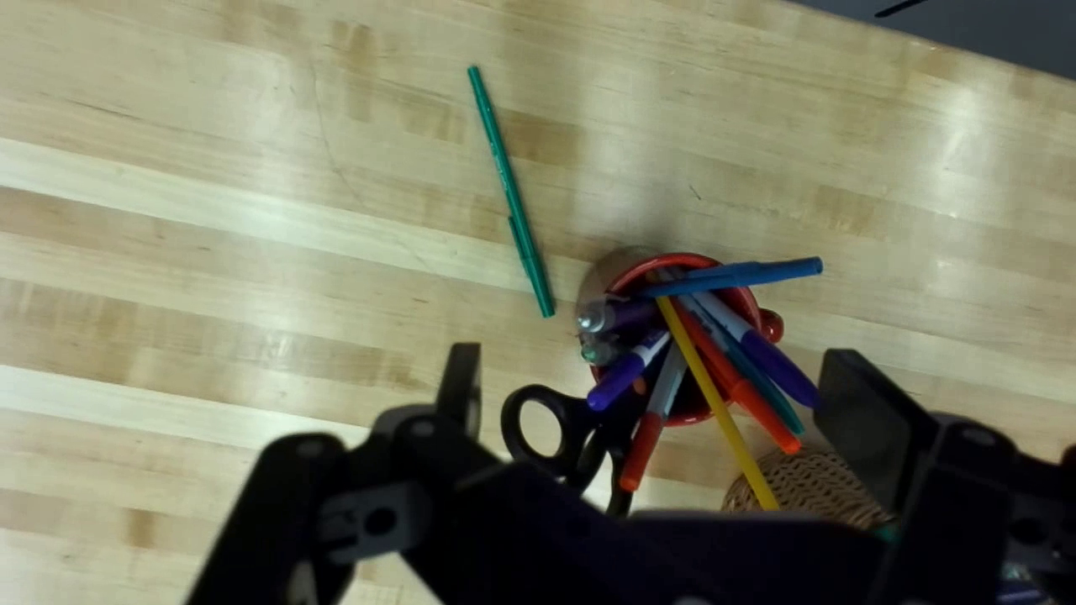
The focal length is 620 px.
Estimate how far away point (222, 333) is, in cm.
37.2
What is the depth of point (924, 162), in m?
0.395
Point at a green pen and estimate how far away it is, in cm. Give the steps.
Position in the image: (509, 185)
Edges: (469, 67), (550, 317)
Span in the image = √((550 - 469)² + (317 - 67)²) = 263 px
Actual span ≈ 15.4 cm
Distance from the camera = focal length · actual span / span in the image = 620 · 15.4 / 263 = 36.3 cm
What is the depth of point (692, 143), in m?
0.378
